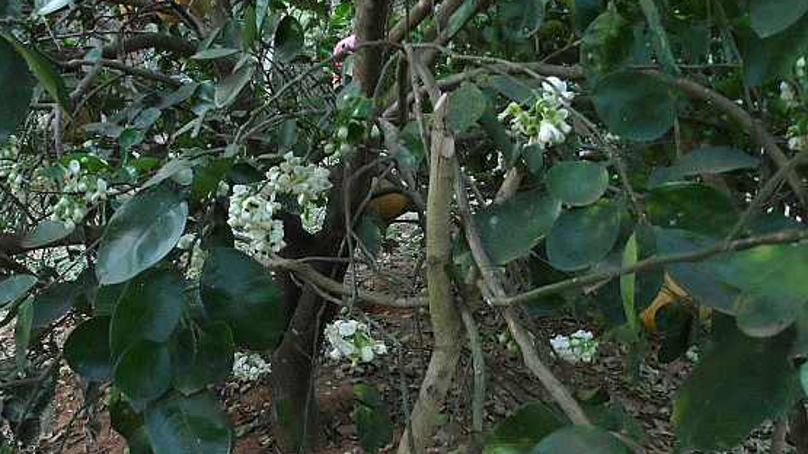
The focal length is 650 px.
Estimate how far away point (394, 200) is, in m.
1.83
